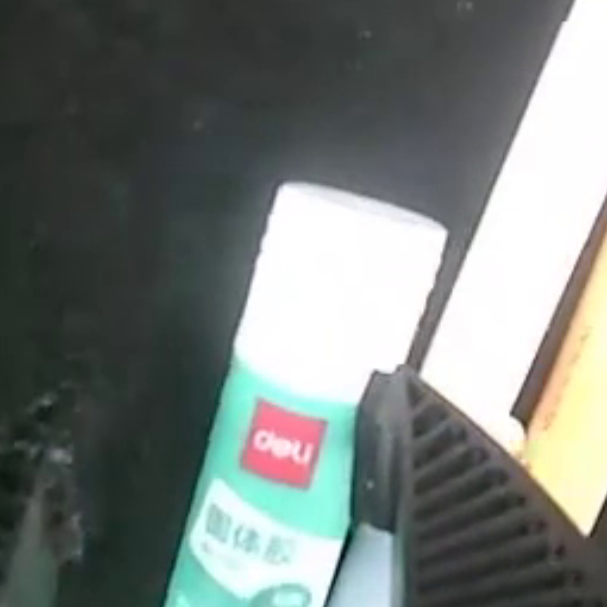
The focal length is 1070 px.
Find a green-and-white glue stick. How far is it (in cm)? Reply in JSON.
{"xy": [351, 263], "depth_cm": 12.3}
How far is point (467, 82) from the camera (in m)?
0.13
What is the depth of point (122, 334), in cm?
13.5
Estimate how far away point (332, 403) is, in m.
0.13
